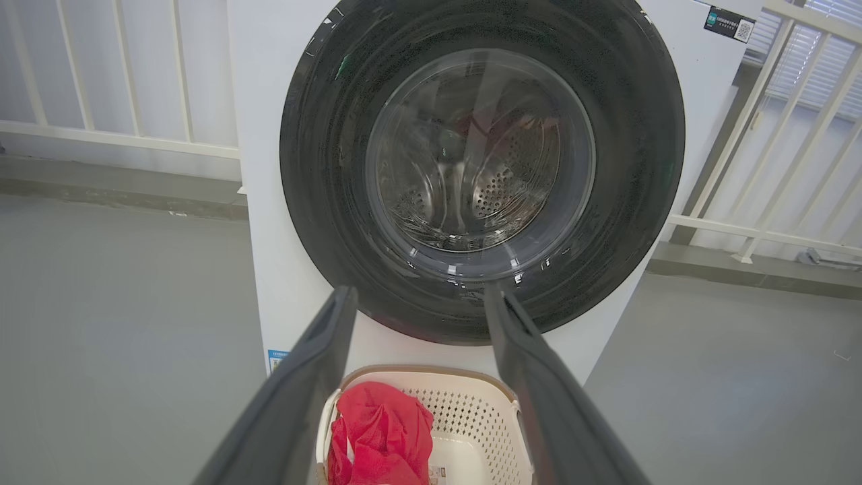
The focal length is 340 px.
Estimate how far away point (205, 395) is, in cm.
56.5
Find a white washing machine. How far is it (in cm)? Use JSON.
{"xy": [471, 133], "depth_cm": 42.0}
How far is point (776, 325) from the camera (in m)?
1.060
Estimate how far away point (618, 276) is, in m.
0.432
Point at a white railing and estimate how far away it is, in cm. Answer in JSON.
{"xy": [142, 142], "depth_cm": 108.3}
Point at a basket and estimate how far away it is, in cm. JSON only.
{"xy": [480, 446], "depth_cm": 54.8}
